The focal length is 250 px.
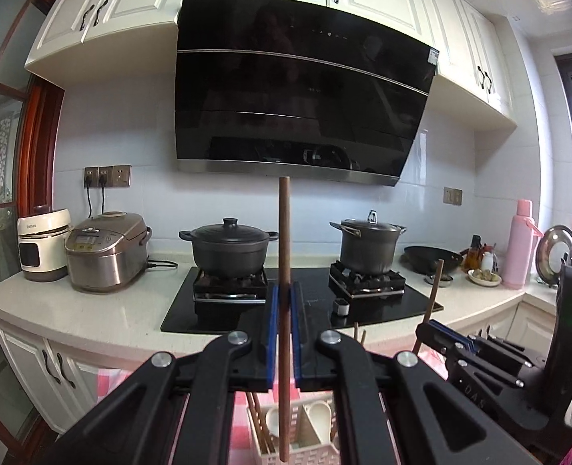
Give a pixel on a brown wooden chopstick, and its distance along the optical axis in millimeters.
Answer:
(283, 246), 131 millimeters

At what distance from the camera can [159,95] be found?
833 mm

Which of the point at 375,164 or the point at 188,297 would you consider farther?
the point at 375,164

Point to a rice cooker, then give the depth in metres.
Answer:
[105, 250], 0.564 metres

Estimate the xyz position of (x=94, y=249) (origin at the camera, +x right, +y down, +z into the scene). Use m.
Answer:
(-0.543, 0.050, 0.545)

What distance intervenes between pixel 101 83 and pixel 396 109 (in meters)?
1.300

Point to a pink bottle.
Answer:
(520, 242)

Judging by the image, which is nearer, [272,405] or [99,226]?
[272,405]

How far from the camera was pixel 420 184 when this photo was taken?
114.5 centimetres

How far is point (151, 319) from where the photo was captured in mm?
523

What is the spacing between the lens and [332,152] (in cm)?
87.8

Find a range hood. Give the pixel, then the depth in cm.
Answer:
[306,98], 72.8 cm

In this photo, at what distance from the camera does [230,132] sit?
775 millimetres

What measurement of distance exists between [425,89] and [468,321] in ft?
2.741

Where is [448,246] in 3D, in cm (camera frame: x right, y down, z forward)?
(97.2, 8.9, 125.4)

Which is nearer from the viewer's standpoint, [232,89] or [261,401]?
[261,401]

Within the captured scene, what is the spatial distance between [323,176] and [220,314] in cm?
63.9

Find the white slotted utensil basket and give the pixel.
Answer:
(302, 464)

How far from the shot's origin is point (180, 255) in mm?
971

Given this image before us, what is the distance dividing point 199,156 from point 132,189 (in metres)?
0.363

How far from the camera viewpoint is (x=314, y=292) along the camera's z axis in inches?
29.96

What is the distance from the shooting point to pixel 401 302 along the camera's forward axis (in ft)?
2.305
